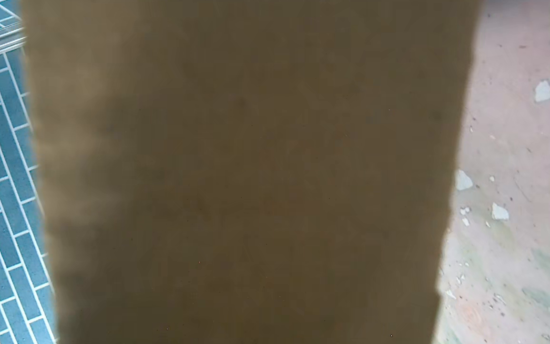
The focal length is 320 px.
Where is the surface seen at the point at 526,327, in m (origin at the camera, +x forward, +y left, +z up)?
(0.272, -0.194, -0.112)

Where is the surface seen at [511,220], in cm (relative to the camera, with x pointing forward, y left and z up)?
(24.6, -16.6, -3.2)

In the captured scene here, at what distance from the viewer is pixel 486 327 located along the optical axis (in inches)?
12.70

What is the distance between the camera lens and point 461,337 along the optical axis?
1.229 ft

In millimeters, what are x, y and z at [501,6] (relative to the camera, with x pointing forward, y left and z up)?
(193, -128, 88)

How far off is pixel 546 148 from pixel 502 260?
106 mm

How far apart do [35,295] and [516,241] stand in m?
0.94

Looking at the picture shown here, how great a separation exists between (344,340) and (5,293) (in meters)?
0.97

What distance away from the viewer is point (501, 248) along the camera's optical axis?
26.5 cm

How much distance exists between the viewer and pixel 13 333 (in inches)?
29.39

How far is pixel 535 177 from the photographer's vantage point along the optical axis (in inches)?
8.40

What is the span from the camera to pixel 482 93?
0.23 m

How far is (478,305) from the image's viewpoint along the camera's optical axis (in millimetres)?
321

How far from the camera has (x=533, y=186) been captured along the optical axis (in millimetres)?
218

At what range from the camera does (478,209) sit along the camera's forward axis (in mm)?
275

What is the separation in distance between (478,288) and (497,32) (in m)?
0.21

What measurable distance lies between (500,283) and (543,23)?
193 mm
